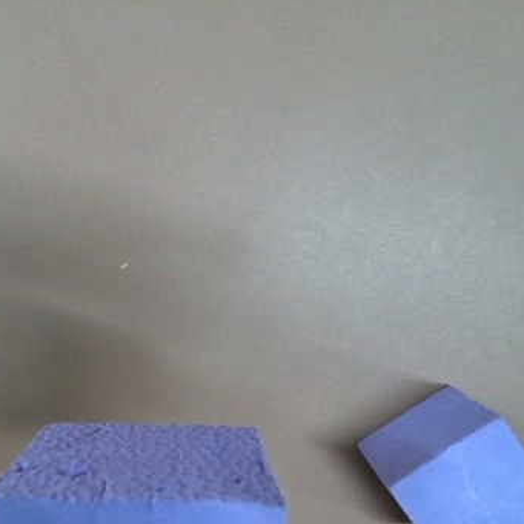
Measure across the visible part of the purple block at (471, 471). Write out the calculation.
True size ≈ 5.9 cm
Edges: (408, 515), (517, 441)
Apparent size = √((517 - 408)² + (515 - 441)²) = 132 px
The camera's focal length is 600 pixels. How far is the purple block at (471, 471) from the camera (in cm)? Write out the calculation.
Depth = focal length · true size / apparent size = 600 · 5.9 / 132 = 26.8 cm
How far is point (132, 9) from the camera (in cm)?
29.2
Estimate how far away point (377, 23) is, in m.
0.288
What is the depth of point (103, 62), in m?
0.296
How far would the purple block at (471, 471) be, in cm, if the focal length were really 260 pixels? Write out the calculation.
Depth = focal length · true size / apparent size = 260 · 5.9 / 132 = 11.6 cm
